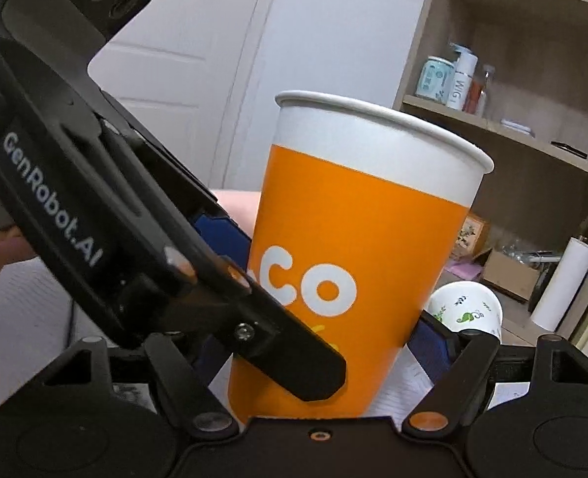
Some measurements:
sensor-to-spot at (x=566, y=239) distance: 647 mm
the spot at (x=548, y=372) range from camera: 62 mm
depth offset the spot at (x=401, y=21) relative to the spot at (x=175, y=452): 864 mm
the spot at (x=174, y=232) depth value: 73 mm
camera range to the spot at (x=250, y=125): 1388 mm
the spot at (x=209, y=40) depth (from camera): 1161 mm
